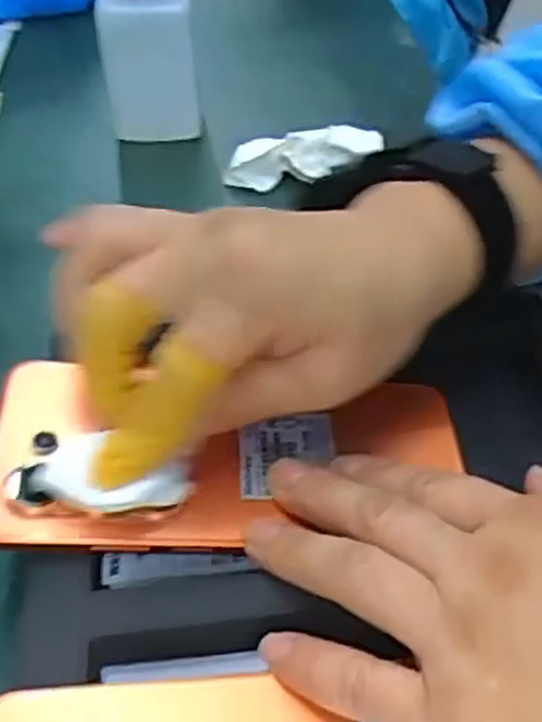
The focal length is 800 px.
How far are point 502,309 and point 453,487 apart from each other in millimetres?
108

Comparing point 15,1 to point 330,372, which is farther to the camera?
point 15,1

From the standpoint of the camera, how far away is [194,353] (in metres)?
0.248

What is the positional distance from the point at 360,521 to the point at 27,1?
0.495 metres

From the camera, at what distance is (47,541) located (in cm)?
25.7

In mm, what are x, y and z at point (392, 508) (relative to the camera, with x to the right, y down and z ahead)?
(38, 46, 243)

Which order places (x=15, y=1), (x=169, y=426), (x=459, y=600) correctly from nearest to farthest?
(x=459, y=600)
(x=169, y=426)
(x=15, y=1)

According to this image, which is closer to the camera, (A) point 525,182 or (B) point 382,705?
(B) point 382,705

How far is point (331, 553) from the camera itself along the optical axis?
0.770ft

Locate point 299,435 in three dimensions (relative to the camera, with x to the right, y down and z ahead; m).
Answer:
(0.011, 0.028, 0.298)

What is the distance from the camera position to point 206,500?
10.88 inches

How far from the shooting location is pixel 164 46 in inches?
17.49

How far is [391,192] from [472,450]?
0.358ft

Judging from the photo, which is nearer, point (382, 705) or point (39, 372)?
point (382, 705)

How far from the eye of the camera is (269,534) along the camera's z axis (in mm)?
258

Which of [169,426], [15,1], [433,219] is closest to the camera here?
[169,426]

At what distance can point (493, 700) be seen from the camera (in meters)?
0.191

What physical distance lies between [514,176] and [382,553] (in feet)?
0.501

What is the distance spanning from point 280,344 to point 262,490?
2.34 inches

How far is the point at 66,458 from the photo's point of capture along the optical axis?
0.271m

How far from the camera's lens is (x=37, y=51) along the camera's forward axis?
56.7 cm

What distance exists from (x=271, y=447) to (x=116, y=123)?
267 mm

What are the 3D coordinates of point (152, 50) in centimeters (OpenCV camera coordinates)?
(-6.4, -16.8, 44.5)
